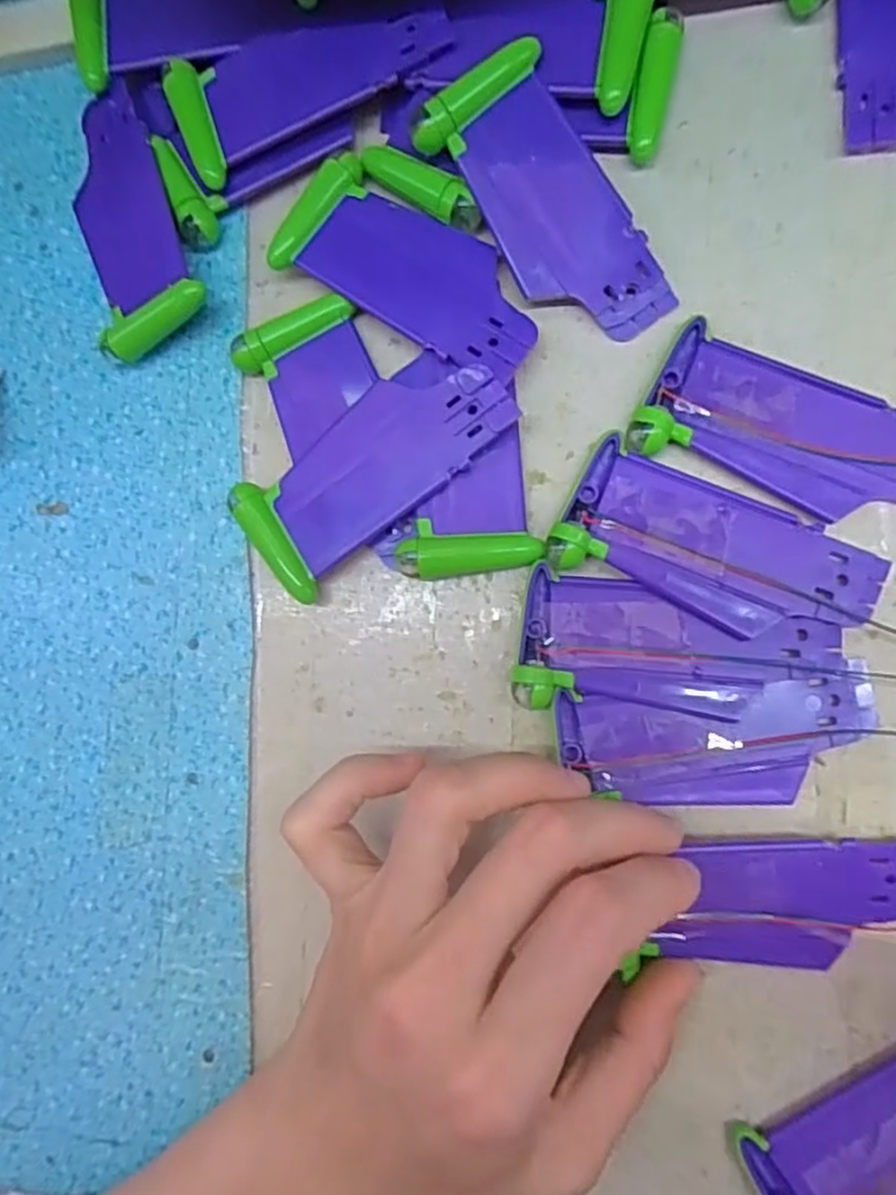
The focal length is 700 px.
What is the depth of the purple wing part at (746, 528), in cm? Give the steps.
Endpoints: (581, 476), (873, 612)
Actual size ≈ 9.4 cm
Apparent size = √((873 - 581)² + (612 - 476)²) = 322 px
Distance = focal length × actual size / apparent size = 700 × 9.4 / 322 = 20.4 cm
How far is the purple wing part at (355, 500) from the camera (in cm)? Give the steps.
Endpoints: (263, 561), (482, 368)
Actual size ≈ 9.2 cm
Apparent size = √((482 - 263)² + (561 - 368)²) = 292 px
Distance = focal length × actual size / apparent size = 700 × 9.2 / 292 = 22.1 cm
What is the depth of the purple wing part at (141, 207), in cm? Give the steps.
Endpoints: (108, 92), (159, 347)
Actual size ≈ 8.8 cm
Apparent size = √((159 - 108)² + (347 - 92)²) = 260 px
Distance = focal length × actual size / apparent size = 700 × 8.8 / 260 = 23.7 cm
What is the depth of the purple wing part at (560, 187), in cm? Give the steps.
Endpoints: (474, 65), (625, 340)
Actual size ≈ 9.5 cm
Apparent size = √((625 - 474)² + (340 - 65)²) = 314 px
Distance = focal length × actual size / apparent size = 700 × 9.5 / 314 = 21.2 cm
